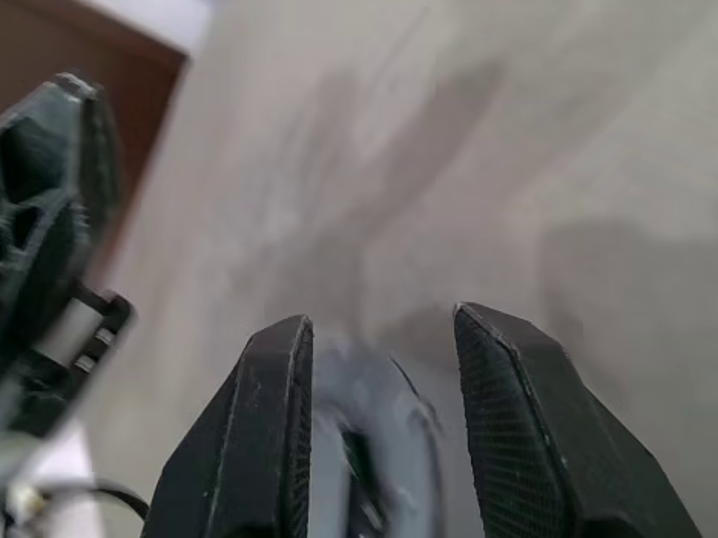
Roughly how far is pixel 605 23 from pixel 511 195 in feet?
0.15

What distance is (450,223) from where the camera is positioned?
174 millimetres

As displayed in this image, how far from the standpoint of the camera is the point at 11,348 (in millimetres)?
134

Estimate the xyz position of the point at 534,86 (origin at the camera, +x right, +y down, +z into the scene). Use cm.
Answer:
(4.6, -4.8, 16.0)

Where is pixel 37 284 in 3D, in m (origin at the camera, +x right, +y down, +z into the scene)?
(-0.067, 0.003, 0.123)

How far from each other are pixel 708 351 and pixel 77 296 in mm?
131

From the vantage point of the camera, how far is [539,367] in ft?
0.25

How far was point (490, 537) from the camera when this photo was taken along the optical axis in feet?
0.28

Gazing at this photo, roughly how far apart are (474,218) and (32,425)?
125 mm

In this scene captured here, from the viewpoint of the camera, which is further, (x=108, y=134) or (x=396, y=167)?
(x=396, y=167)

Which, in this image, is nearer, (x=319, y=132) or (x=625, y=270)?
(x=625, y=270)

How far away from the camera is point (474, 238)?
0.16 metres

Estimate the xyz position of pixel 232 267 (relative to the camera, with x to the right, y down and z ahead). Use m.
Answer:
(-0.069, -0.001, 0.326)

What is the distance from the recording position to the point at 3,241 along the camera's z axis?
11.9 centimetres

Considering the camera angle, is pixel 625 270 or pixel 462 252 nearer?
pixel 625 270

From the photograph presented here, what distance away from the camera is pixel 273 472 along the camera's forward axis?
63mm

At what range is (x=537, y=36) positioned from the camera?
0.540ft

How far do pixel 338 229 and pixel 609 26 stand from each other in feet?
0.39

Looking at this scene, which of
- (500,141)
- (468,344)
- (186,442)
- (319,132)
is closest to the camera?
(186,442)

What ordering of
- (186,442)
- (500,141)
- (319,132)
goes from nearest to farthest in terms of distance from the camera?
1. (186,442)
2. (500,141)
3. (319,132)

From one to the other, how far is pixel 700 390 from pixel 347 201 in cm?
15.1

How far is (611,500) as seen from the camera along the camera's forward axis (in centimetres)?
6.1
